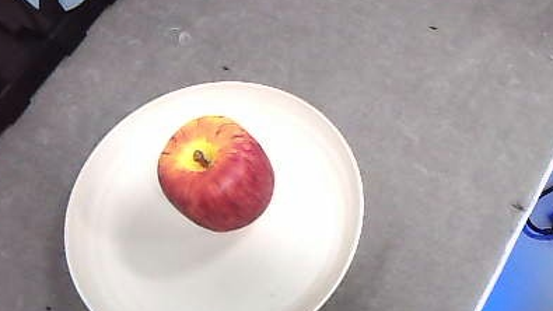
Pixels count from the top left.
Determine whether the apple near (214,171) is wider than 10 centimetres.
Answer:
no
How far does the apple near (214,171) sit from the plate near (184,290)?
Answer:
9.8 centimetres
